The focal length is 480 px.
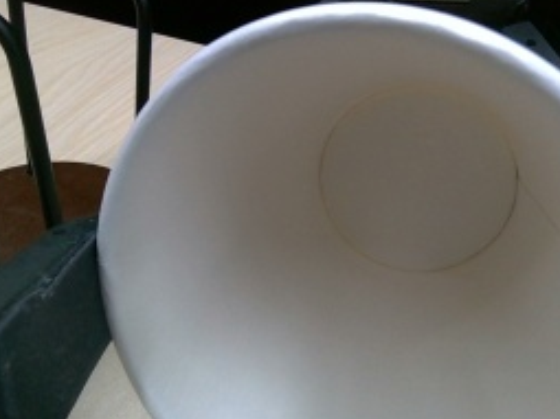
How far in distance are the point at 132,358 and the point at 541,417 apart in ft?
0.195

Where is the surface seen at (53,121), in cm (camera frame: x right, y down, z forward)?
(-16.4, -6.4, 34.8)

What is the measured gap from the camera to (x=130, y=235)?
0.068 meters

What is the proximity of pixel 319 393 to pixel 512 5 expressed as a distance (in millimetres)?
141

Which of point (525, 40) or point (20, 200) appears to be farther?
point (20, 200)

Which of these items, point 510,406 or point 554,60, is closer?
point 510,406

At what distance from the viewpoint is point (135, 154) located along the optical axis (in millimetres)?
61

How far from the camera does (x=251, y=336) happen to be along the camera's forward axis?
0.085 m

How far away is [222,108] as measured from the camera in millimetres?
64

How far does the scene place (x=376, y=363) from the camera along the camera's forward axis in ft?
0.285

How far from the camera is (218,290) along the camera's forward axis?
0.269ft

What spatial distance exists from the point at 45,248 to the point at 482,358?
0.228 feet

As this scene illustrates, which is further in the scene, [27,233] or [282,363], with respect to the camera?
[27,233]

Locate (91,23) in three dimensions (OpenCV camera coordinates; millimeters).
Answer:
(-208, -206, 525)

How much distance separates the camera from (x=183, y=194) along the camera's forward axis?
0.236 ft

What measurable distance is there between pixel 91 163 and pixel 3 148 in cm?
5.6

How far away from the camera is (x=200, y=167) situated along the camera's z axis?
0.234 feet

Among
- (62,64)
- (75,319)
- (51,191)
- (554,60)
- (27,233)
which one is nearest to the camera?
(75,319)

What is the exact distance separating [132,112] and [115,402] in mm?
249

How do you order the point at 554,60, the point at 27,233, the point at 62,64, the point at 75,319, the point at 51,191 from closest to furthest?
the point at 75,319 < the point at 554,60 < the point at 51,191 < the point at 27,233 < the point at 62,64

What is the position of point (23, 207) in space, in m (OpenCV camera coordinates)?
(-0.133, -0.001, 0.250)

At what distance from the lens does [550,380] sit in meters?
0.067

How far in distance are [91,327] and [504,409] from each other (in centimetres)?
6.2
